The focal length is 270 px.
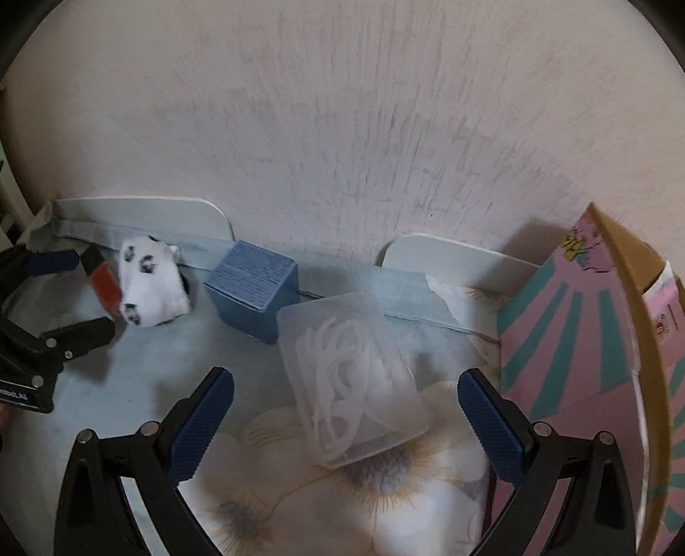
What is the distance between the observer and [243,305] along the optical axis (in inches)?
4.32

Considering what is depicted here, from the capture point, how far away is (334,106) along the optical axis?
101 millimetres

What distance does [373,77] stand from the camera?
0.09 m

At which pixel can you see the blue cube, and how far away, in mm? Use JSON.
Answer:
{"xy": [253, 288], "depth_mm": 110}

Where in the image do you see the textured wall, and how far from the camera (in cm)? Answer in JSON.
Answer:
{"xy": [343, 126], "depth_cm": 10.8}

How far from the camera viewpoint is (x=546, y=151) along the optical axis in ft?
0.30

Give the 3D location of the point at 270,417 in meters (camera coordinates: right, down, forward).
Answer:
(-0.034, 0.065, 0.111)

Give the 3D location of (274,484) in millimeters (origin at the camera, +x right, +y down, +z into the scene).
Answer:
(-31, 91, 91)

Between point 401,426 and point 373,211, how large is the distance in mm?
112

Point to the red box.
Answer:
(104,281)

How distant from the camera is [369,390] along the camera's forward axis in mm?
121

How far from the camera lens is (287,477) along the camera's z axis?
0.309 feet

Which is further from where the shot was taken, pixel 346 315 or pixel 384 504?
pixel 346 315

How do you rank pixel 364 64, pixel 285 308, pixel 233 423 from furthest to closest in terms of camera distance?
pixel 285 308 → pixel 233 423 → pixel 364 64

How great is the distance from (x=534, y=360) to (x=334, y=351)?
0.342 feet

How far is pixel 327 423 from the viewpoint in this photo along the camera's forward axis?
111 millimetres

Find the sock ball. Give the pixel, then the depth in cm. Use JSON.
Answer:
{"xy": [149, 279], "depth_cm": 11.3}

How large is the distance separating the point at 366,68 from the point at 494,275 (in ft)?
0.45

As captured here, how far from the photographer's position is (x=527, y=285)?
0.436 feet

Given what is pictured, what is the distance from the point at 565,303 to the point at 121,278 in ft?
0.74

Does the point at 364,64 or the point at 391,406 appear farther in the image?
the point at 391,406
